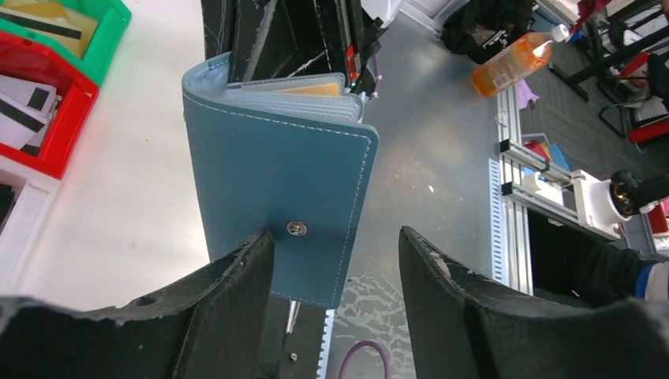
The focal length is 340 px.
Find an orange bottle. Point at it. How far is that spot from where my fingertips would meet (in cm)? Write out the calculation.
Where the fingertips would meet: at (335, 233), depth ~ 14.9 cm
Orange bottle: at (523, 57), depth ~ 72.5 cm
Ahead = object depth - fingertip depth = 72.5 - 14.9 = 57.6 cm
Right of the fingertips ~ 39.5 cm
Down from the fingertips ~ -30.4 cm
Total distance = sqrt(ahead**2 + right**2 + down**2) = sqrt(57.6**2 + 39.5**2 + (-30.4)**2) = 76.2 cm
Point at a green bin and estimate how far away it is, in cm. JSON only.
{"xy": [114, 17], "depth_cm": 42.5}
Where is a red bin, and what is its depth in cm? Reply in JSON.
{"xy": [31, 62], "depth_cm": 35.5}
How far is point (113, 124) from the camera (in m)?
0.423
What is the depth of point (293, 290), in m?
0.159
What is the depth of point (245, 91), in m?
0.135
